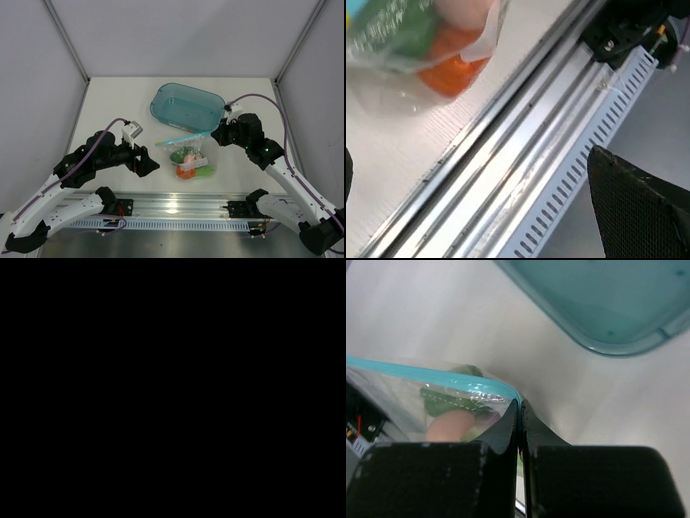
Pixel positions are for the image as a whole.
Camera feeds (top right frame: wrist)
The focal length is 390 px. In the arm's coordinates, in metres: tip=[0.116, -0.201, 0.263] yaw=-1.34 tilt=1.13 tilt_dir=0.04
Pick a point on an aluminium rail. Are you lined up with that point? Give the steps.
Aluminium rail: at (530, 145)
Spot straight below the gripper: (373, 178)
Gap right in the image ≈ 0.178 m
Gap up in the image ≈ 0.039 m
Image right, in the arm's axes = (cos(yaw), sin(yaw)) = (cos(-1.34), sin(-1.34)) = (0.229, -0.973)
Image up, in the arm's axes = (-sin(yaw), cos(yaw)) = (0.973, 0.229)
Move = gap right * image right + gap up * image up = 0.178 * (0.229, -0.973) + 0.039 * (0.973, 0.229) = (0.079, -0.164) m
Goal = tip + move = (0.116, -0.201) + (0.079, -0.164) = (0.195, -0.365) m
Length of the move = sqrt(0.079^2 + (-0.164)^2) = 0.182 m
Lined up (within 0.02 m)? 0.182 >= 0.02, so no
